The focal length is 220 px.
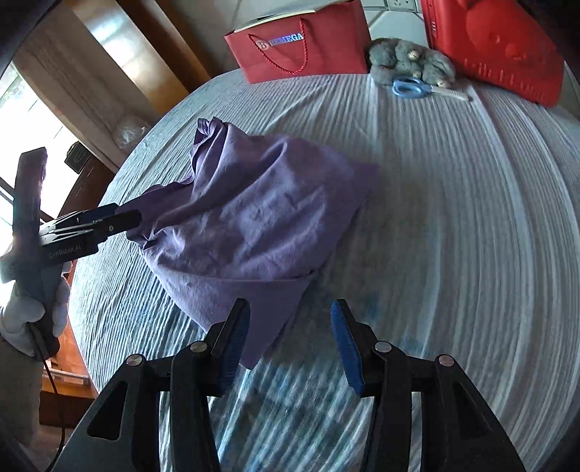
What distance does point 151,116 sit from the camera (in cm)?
112.6

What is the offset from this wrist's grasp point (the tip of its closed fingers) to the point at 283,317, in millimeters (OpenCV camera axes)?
(-5, 17, 32)

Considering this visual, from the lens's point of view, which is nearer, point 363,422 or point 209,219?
point 363,422

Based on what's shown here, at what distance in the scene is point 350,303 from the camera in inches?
6.38

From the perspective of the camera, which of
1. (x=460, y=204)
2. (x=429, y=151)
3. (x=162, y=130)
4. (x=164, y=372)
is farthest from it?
(x=162, y=130)

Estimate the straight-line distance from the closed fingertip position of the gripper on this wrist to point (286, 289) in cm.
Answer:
3.1

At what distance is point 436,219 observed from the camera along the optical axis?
0.16 meters

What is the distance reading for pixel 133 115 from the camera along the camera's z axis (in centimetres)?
104.7

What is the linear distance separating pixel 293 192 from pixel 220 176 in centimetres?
8.1

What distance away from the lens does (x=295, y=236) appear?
0.17 m

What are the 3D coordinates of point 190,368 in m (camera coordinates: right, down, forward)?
(-0.033, 0.042, 0.062)

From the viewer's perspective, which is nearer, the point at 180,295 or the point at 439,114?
the point at 180,295

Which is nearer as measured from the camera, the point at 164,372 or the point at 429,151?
the point at 164,372

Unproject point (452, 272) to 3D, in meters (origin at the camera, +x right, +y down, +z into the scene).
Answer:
(0.131, 0.021, 0.142)

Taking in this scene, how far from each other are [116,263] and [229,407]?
12.81 inches

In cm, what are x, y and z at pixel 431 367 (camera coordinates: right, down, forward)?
(5.5, 4.7, 6.3)

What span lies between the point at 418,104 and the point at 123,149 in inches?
63.23

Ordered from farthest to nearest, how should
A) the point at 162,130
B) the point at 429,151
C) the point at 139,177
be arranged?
the point at 162,130 → the point at 139,177 → the point at 429,151

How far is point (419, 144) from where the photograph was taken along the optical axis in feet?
0.66

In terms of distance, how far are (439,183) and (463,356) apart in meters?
0.16

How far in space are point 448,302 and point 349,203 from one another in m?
0.12

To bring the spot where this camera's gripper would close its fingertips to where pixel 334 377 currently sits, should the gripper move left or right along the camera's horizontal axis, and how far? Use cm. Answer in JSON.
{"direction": "right", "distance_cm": 3.3}

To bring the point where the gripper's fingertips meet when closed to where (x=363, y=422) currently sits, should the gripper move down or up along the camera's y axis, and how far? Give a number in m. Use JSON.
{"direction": "down", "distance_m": 0.094}

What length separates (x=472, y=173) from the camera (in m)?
0.16

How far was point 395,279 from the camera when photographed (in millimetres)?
157

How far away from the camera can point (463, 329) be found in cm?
12.0

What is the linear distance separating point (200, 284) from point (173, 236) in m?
0.08
